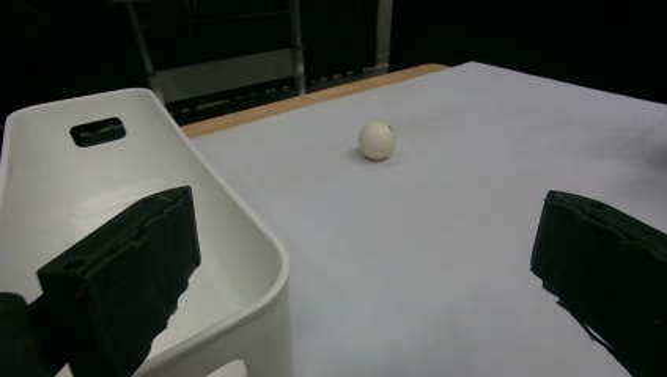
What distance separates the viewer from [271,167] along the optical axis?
1.211 feet

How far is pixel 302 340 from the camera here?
0.203m

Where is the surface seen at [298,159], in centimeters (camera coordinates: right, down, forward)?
(-3.9, -3.3, 38.1)

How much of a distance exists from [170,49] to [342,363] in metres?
1.869

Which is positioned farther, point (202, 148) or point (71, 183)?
point (202, 148)

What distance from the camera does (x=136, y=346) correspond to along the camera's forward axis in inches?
2.60

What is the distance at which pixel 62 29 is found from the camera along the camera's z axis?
1442 mm

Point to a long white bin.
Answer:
[208, 242]

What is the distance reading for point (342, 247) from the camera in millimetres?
267

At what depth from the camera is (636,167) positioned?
0.358 m

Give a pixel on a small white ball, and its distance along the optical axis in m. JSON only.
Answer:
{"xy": [378, 140], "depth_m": 0.356}

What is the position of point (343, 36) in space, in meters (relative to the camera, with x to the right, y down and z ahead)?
(0.073, -1.097, 2.455)

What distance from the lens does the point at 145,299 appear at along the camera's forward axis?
0.226 feet

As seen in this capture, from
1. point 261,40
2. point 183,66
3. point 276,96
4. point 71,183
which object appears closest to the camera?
point 71,183

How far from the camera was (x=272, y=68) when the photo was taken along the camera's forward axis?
78.00 inches

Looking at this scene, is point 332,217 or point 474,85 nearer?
point 332,217

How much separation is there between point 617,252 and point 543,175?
1.087 ft

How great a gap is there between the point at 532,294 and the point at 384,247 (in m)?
0.104

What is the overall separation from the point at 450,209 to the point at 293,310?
16.5 centimetres
